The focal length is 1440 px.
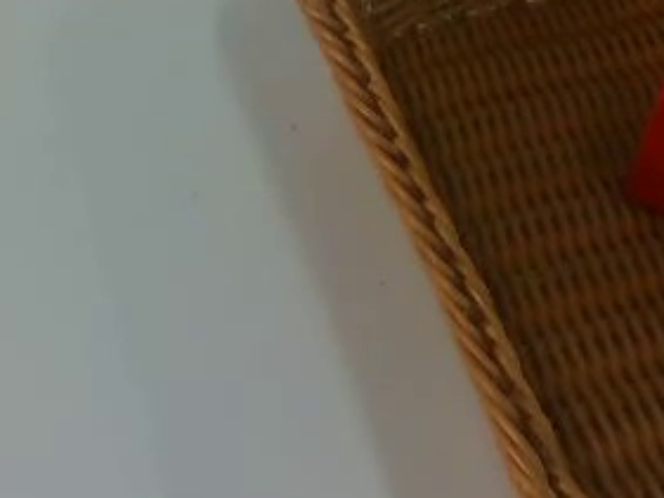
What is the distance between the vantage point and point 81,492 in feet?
1.432

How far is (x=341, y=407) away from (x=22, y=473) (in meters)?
0.101

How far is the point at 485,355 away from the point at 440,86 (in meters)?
0.161

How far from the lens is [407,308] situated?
48.8cm

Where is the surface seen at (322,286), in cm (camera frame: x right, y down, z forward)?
(-0.3, 1.3, 49.2)

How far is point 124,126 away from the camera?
53.6cm

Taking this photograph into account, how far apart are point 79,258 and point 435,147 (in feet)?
0.435

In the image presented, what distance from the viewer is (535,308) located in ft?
1.562

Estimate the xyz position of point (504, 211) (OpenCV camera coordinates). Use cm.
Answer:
(5.9, -1.3, 50.2)

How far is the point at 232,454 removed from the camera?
0.448 meters

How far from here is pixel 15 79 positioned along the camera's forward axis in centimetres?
55.0

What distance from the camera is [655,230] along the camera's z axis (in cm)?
50.0

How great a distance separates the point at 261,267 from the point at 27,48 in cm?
14.4

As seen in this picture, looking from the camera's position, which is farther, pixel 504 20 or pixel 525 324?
pixel 504 20

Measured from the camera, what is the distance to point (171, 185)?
20.40 inches

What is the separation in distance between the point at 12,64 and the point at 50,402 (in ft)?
0.523

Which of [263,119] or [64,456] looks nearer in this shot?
[64,456]

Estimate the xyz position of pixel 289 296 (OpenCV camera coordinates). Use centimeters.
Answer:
(-1.4, 1.6, 48.8)

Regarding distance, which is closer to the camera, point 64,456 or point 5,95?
point 64,456

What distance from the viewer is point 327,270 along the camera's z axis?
0.497 meters

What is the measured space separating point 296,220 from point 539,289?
89 mm
